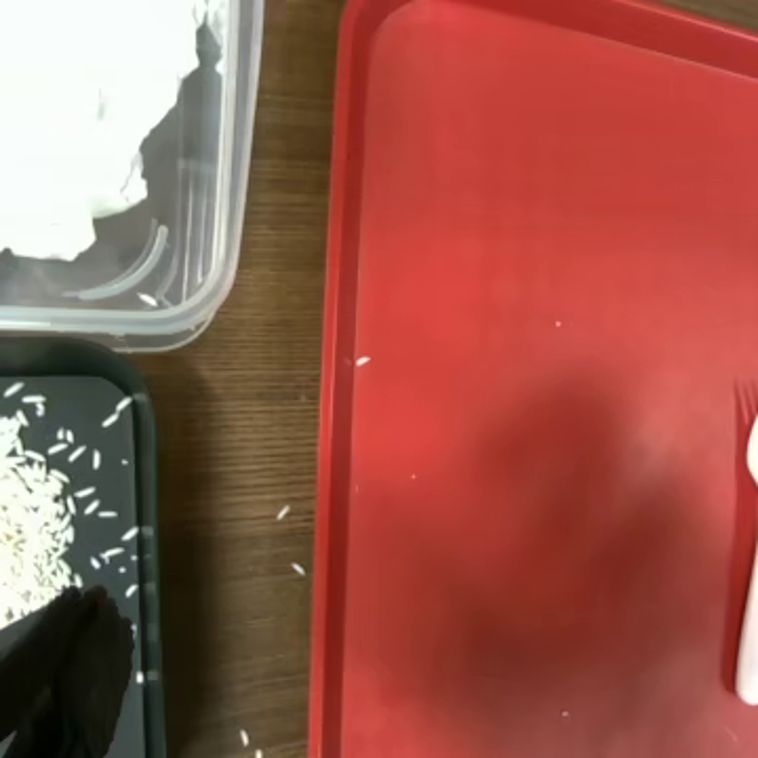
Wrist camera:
Operator: Is the white cutlery handle at (x=756, y=660) further left than the gripper is?
A. Yes
B. No
Robot: B
Operator: Along the line the hand is pointing, how far ahead of the fingertips does the red tray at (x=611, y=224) lie?
A. 24.4cm
B. 13.2cm
C. 83.3cm
D. 45.1cm
Robot: A
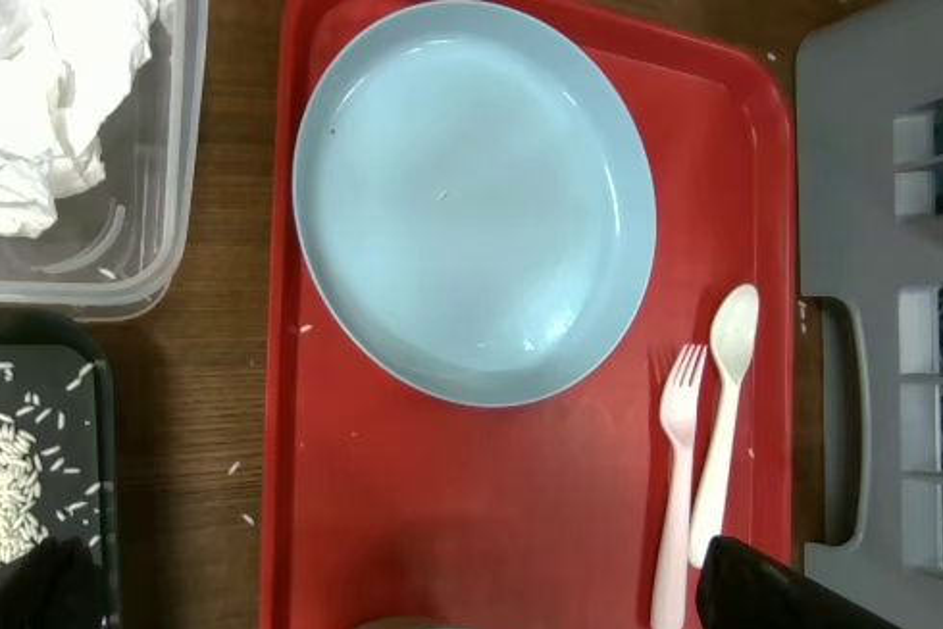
Operator: Is the red tray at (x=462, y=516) further left than the gripper is?
A. Yes
B. No
Robot: B
Operator: Along the line the hand is pointing, how far ahead of the fingertips does the plate at (x=474, y=208) lie?
A. 22.7cm
B. 36.6cm
Robot: A
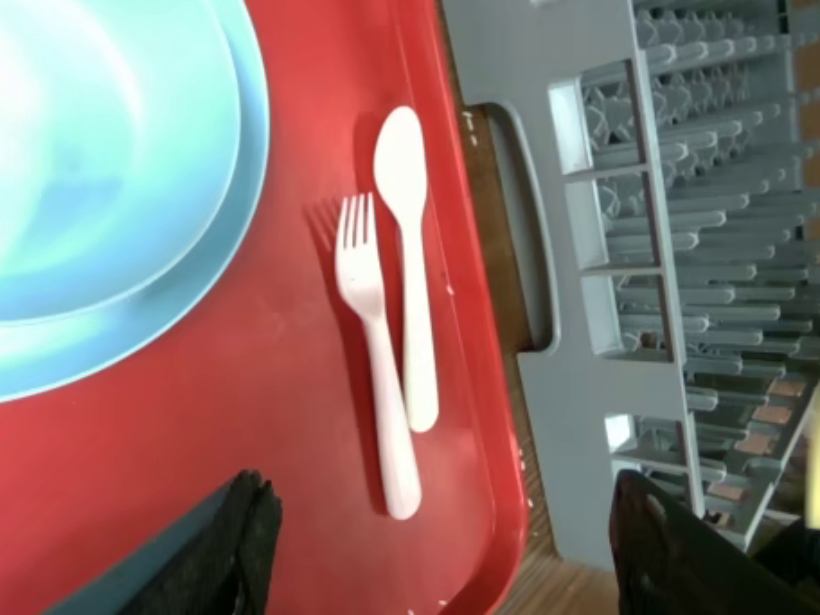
Operator: Is the white cutlery handle at (x=394, y=437) further left than the gripper is?
A. No
B. Yes
Robot: B
Operator: Along the line the hand is pointing, how far ahead of the fingertips does the red tray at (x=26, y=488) lie?
A. 13.1cm
B. 27.1cm
C. 6.3cm
D. 55.9cm
Robot: C
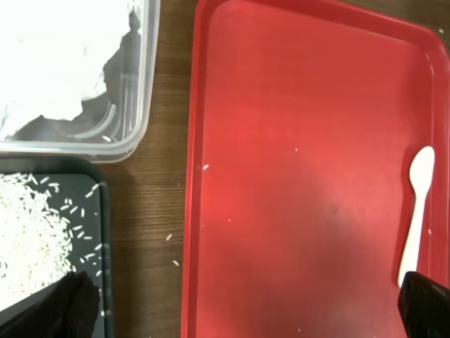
Operator: Is the red tray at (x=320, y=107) further left than the gripper is?
A. Yes
B. No
Robot: B
Operator: Along the line the hand is pointing, how far ahead of the fingertips does the red tray lie?
A. 41.0cm
B. 69.3cm
C. 24.3cm
D. 14.4cm
Robot: C
